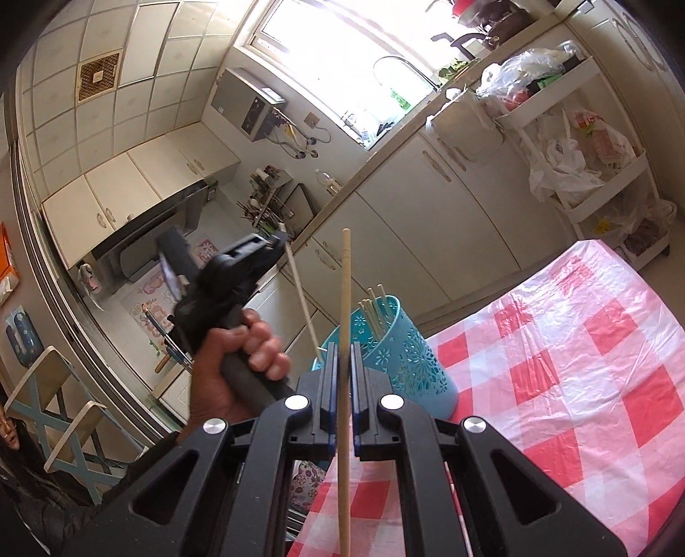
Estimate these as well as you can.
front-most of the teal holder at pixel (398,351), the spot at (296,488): teal holder at pixel (398,351)
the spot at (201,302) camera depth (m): 0.194
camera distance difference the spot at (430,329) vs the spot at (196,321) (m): 1.081
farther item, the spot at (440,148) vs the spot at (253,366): spot at (440,148)
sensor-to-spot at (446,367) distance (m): 0.367
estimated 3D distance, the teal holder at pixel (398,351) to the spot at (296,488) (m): 0.770
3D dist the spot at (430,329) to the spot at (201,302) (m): 1.225
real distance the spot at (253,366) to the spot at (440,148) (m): 0.887
